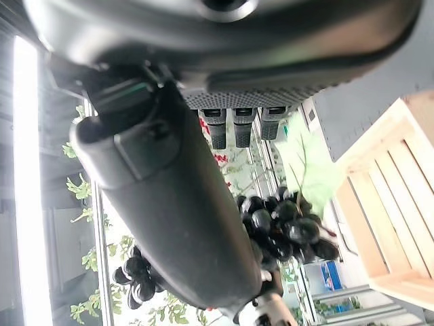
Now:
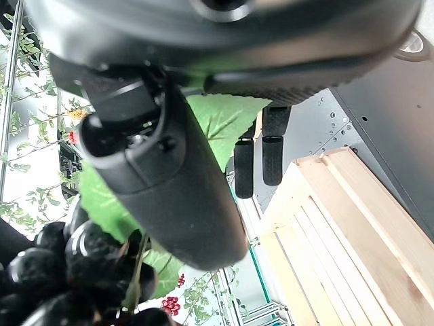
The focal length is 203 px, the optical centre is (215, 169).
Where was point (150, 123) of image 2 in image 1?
moved
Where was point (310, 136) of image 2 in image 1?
[419, 65]
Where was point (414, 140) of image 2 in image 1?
out of view
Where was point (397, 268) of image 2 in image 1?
out of view
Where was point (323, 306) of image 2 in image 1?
[392, 249]
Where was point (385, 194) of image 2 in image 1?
out of view
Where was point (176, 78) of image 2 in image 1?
on the gripper
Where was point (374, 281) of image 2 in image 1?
out of view
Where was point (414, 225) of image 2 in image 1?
out of view
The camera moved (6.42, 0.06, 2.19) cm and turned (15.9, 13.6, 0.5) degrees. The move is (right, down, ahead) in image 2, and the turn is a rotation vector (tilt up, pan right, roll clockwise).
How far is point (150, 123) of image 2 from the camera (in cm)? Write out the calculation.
Match in image 1: it moved, so can't triangulate
Depth by eye: about 5.3 cm
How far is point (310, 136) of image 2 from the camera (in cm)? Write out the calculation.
Match in image 1: (419, 65)
Lens distortion: too large to triangulate
Depth by eye: about 52.8 cm
